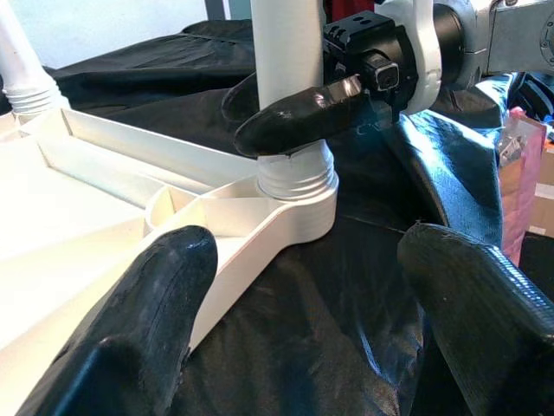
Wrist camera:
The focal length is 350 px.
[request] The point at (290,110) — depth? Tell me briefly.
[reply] From the viewpoint of this photo, the point at (290,110) is 16.4 centimeters away.
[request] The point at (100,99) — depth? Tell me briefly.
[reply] From the viewpoint of this photo, the point at (100,99) is 38.7 centimeters away.
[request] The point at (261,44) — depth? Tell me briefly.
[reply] From the viewpoint of this photo, the point at (261,44) is 17.0 centimeters away.
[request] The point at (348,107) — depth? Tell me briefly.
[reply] From the viewpoint of this photo, the point at (348,107) is 16.8 centimeters away.
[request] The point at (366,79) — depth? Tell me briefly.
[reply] From the viewpoint of this photo, the point at (366,79) is 16.7 centimeters away.
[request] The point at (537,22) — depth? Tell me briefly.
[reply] From the viewpoint of this photo, the point at (537,22) is 17.3 centimeters away.
